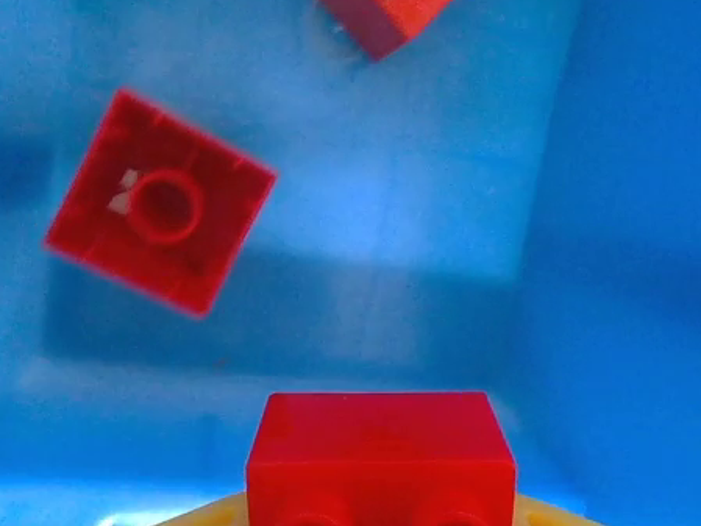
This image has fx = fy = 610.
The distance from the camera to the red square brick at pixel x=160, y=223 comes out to 11.9 cm.
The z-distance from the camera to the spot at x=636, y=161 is 14.1 cm.
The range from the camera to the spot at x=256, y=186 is 12.1 cm.
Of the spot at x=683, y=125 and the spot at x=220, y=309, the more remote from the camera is the spot at x=220, y=309.
